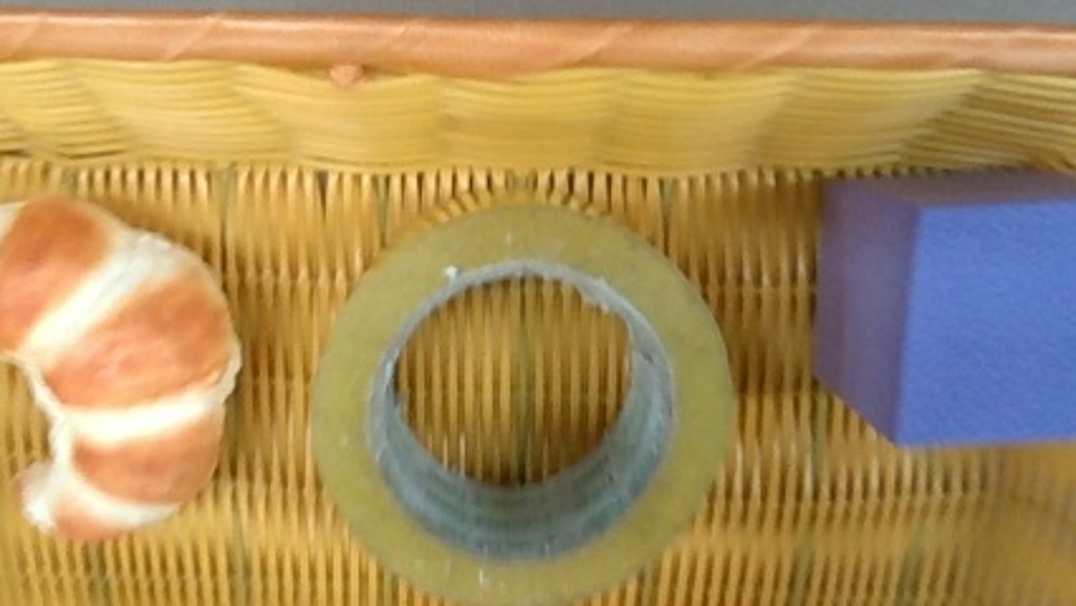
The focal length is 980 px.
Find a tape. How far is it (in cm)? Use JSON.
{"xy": [549, 541], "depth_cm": 27.8}
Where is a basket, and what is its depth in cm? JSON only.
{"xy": [1072, 576], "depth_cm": 29.5}
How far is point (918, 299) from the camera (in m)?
0.235
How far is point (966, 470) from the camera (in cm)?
31.0
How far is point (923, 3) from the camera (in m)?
0.280
